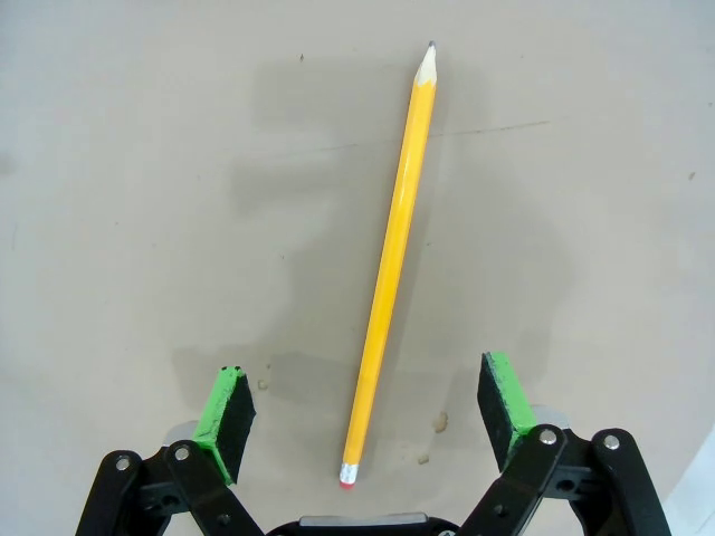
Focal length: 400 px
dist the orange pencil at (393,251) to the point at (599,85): 10.3 cm
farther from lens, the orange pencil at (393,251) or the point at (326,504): The point at (326,504)
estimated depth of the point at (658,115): 12.7 cm
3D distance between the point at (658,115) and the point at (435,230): 11.3 cm
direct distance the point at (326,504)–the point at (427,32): 20.6 cm
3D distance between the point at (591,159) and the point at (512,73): 4.5 cm
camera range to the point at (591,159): 13.2 cm
